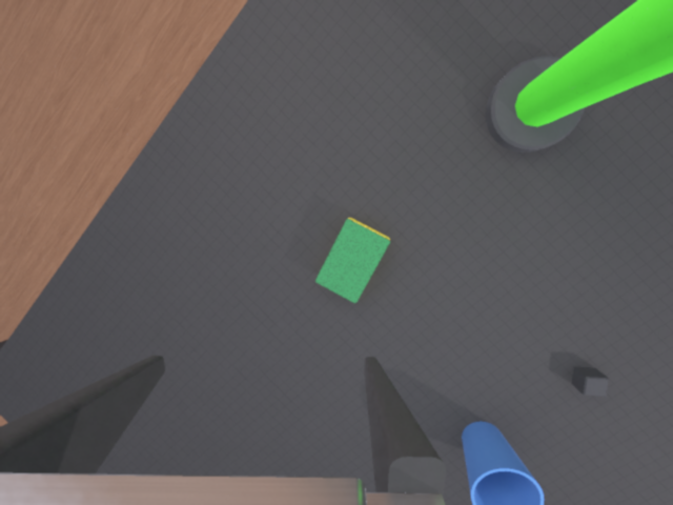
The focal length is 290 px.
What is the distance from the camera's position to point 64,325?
1.526 ft

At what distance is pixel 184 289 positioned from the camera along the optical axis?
41.9cm

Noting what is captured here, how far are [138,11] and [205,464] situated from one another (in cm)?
165.2

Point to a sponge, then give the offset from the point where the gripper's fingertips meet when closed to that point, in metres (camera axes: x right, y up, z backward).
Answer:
(352, 260), offset (0.053, 0.043, -0.212)

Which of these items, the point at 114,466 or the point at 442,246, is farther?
the point at 114,466

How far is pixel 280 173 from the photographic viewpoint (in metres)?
0.37

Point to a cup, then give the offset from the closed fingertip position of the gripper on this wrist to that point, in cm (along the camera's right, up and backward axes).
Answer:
(493,458), offset (21.0, -17.8, -18.9)

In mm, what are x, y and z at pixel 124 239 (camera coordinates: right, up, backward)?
(-310, 19, -420)

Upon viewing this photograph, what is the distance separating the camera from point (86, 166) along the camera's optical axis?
1.36 m

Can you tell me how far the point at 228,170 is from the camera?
1.240ft

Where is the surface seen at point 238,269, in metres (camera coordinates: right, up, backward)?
(-0.137, -0.024, -0.401)

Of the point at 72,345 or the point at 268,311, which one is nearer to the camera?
the point at 268,311

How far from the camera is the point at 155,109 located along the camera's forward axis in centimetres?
126.0

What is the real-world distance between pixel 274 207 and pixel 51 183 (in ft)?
5.56

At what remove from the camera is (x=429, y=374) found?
0.39 metres

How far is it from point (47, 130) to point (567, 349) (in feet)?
6.73

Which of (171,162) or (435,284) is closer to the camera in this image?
(435,284)

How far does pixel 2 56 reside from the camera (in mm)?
1327

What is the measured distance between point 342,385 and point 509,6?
19.27 inches
